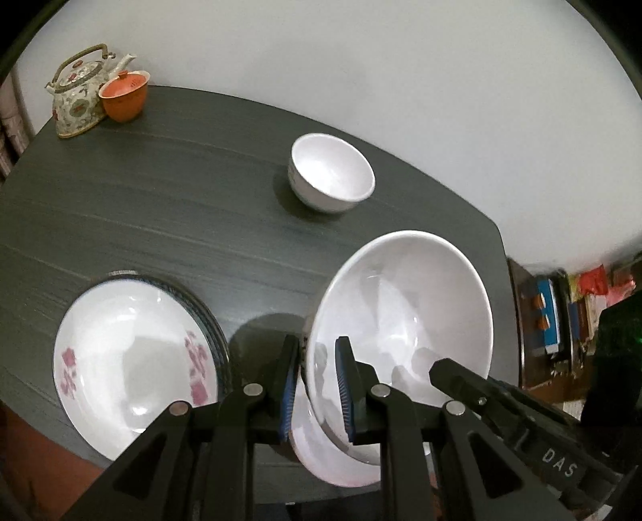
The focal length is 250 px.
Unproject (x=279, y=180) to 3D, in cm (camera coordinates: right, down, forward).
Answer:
(-5.4, -12.8, 31.3)

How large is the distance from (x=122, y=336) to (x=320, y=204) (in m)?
0.257

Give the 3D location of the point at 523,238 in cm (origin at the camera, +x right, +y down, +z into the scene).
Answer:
(66.1, -11.9, 58.7)

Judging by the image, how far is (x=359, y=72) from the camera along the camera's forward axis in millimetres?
293

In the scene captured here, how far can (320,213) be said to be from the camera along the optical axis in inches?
12.64

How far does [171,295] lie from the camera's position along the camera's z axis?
202 millimetres

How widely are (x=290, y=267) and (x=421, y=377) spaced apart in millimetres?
184

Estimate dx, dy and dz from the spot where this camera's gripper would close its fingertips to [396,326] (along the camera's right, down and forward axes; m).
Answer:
(0.051, -0.001, 0.025)

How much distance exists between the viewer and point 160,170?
0.250m

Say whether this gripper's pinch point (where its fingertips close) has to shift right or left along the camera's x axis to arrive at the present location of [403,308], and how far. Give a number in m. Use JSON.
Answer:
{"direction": "right", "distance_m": 0.055}

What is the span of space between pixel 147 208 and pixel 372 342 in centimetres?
27.8

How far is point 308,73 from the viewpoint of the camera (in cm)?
30.3

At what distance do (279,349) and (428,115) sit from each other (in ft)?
1.469

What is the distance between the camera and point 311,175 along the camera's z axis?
31.8 centimetres

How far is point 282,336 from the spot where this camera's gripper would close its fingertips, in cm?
12.9

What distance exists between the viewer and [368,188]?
29.3cm

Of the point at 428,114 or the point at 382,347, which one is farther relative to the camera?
the point at 428,114

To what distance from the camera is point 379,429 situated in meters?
0.063

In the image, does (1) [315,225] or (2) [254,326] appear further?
(1) [315,225]

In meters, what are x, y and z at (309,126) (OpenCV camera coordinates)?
(-0.016, -0.264, 0.380)

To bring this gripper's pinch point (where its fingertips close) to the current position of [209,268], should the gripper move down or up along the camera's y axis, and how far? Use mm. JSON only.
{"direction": "up", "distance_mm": 42}

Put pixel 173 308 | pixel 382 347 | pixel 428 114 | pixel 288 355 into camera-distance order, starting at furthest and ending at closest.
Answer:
pixel 428 114 > pixel 173 308 > pixel 382 347 > pixel 288 355

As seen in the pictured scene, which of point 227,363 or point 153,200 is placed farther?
point 153,200

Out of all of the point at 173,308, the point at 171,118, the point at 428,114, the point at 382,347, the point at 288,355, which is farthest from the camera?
the point at 428,114

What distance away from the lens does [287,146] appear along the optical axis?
0.343 m

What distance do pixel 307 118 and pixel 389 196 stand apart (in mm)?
212

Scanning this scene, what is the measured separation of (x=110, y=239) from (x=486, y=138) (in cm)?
63.1
